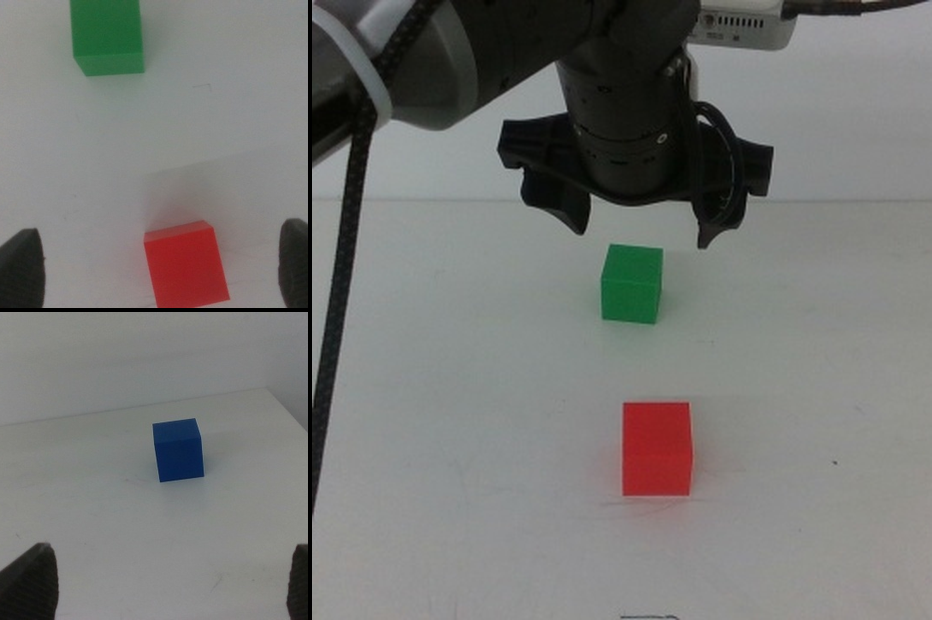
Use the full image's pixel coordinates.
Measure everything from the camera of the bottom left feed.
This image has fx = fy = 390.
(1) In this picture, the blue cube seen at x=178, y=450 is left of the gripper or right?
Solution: Right
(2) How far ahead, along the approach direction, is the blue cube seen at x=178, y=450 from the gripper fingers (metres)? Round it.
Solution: 0.29 m
